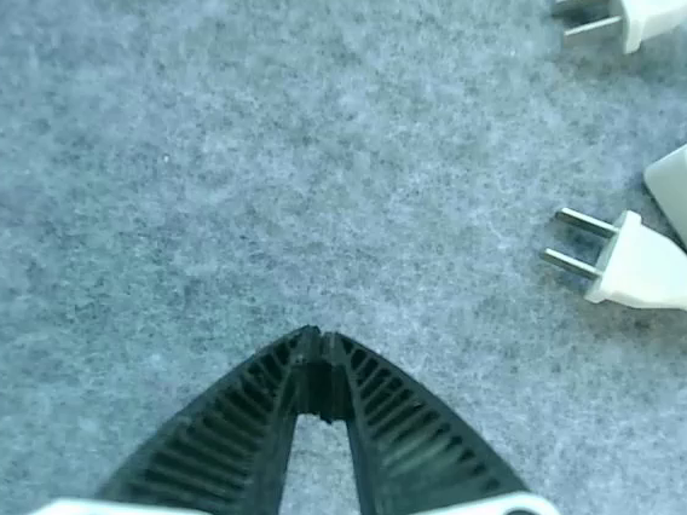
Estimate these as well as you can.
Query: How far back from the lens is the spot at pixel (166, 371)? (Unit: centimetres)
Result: about 16.2 cm
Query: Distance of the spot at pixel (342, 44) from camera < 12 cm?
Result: no
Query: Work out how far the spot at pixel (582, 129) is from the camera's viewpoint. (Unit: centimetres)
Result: about 17.5 cm
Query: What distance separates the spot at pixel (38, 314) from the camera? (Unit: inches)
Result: about 6.3 in
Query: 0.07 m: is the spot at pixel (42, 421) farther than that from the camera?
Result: yes
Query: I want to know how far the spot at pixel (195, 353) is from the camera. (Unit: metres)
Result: about 0.162 m
